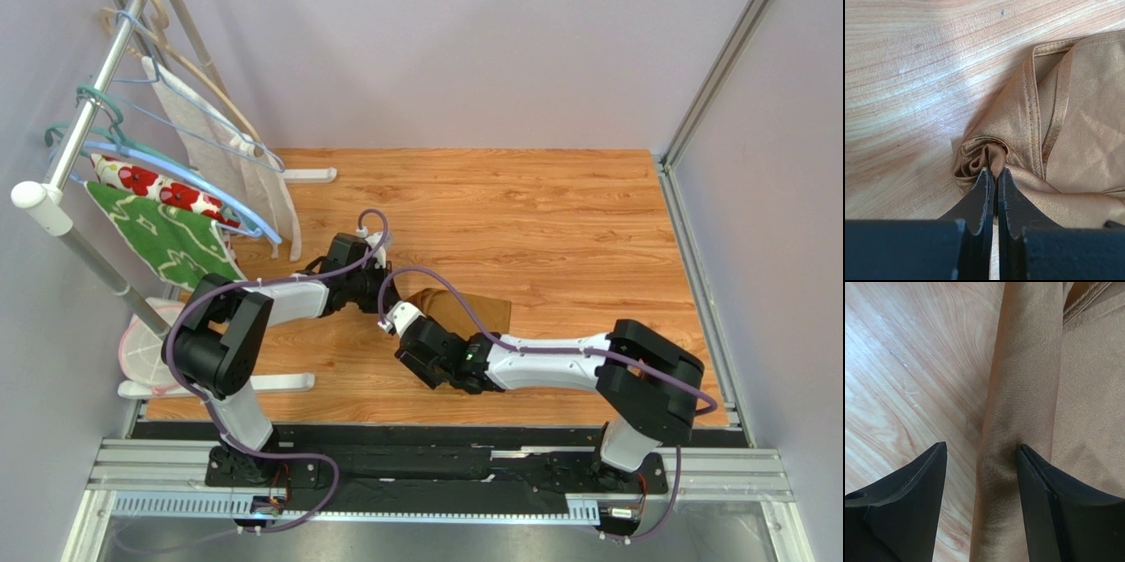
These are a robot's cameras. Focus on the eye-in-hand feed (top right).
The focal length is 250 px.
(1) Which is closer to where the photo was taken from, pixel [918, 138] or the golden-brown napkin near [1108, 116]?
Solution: Pixel [918, 138]
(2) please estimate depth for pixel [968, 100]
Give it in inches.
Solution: 5.8 in
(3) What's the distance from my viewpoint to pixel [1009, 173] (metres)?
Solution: 0.134 m
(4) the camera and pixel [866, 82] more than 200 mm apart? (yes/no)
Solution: No
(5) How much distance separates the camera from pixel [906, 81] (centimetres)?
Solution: 12.7 cm
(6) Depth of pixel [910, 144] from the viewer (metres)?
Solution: 0.135 m
